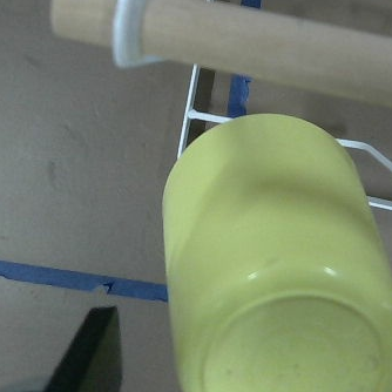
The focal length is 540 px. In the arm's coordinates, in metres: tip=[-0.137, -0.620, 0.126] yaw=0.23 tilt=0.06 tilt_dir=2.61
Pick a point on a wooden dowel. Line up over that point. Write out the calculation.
Wooden dowel: at (334, 55)
Where the gripper would land: (282, 320)
Error right in the picture ≈ 0.009 m
Error up in the picture ≈ 0.074 m
Picture right, in the arm's axes = (cos(yaw), sin(yaw)) = (cos(0.23), sin(0.23)) = (0.974, 0.228)
Picture up, in the arm's axes = (-sin(yaw), cos(yaw)) = (-0.228, 0.974)
Move = error right × picture right + error up × picture up = 0.009 × (0.974, 0.228) + 0.074 × (-0.228, 0.974) = (-0.008, 0.074) m
Goal = tip + move = (-0.137, -0.620) + (-0.008, 0.074) = (-0.145, -0.546) m
Length of the move = √((-0.008)² + 0.074²) = 0.074 m
Lined up already (within 0.02 m)? 0.074 ≥ 0.02, so no
